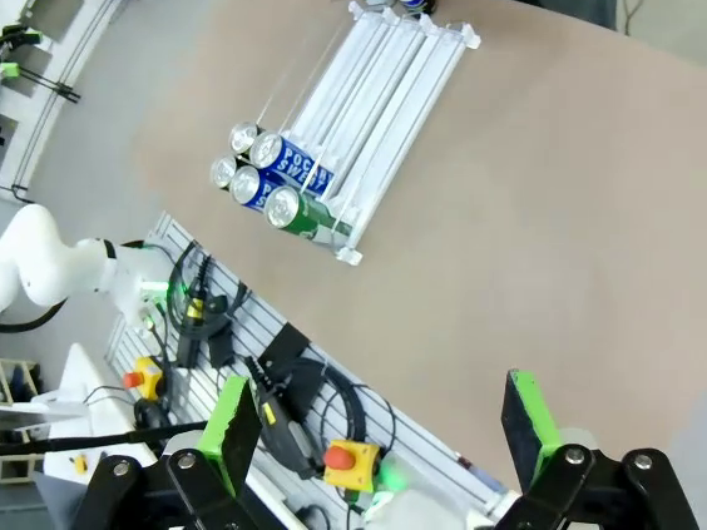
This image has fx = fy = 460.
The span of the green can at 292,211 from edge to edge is 4.6 cm.
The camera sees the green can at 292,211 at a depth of 52.4 cm.
